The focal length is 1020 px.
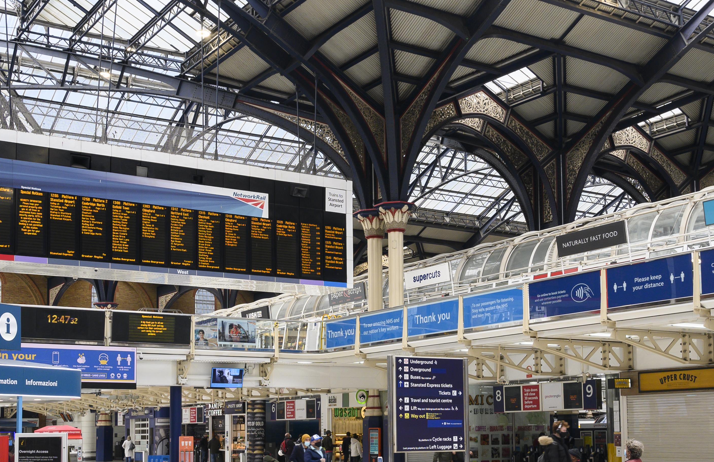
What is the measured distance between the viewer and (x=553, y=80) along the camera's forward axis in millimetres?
35657

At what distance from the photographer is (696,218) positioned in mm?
20890

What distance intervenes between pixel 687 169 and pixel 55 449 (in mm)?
34148

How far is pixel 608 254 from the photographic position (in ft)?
76.6

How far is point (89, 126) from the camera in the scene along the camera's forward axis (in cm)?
4133

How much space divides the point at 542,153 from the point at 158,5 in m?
15.5

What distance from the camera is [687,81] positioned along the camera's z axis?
3585 centimetres

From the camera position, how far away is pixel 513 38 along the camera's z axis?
101 feet

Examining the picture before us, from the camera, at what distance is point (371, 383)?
3027cm

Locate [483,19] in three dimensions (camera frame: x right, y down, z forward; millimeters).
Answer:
(3649, -6105, 29293)

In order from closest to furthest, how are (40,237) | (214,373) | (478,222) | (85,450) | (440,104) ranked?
(40,237)
(214,373)
(440,104)
(478,222)
(85,450)

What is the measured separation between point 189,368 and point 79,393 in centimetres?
884

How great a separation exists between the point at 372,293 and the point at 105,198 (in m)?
14.7

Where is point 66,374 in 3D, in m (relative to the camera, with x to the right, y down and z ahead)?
(-5.34, 2.64, 18.82)

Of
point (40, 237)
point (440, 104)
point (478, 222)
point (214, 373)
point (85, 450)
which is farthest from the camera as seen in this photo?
point (85, 450)

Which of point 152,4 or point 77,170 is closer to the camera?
point 77,170

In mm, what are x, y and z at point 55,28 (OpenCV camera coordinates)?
(-10404, -6983, 35287)

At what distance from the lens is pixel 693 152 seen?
42339 millimetres

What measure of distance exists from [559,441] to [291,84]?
1912 centimetres

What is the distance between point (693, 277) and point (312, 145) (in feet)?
45.6

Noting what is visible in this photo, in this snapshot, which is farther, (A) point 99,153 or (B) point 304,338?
(B) point 304,338

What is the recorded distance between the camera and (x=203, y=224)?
21.4 metres

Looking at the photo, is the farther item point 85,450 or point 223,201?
point 85,450
